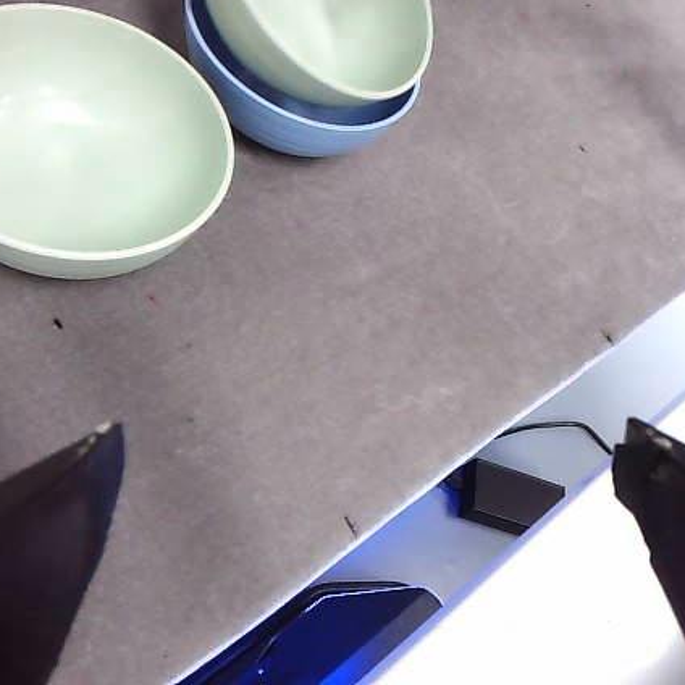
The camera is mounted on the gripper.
> What's the horizontal offset of the blue bowl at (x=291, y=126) from the tool tip in this view?
A) 4.4 cm right B) 4.4 cm left
B) 4.4 cm left
> How far vertically does the blue bowl sit from the gripper's forward line, in the gripper's own frame?
A) 2.1 cm down B) 2.1 cm up
B) 2.1 cm up
> How far must I push the gripper forward so the fingertips line up with the blue bowl?
A) 176.9 cm B) 95.9 cm C) 28.2 cm D) 52.0 cm
C) 28.2 cm
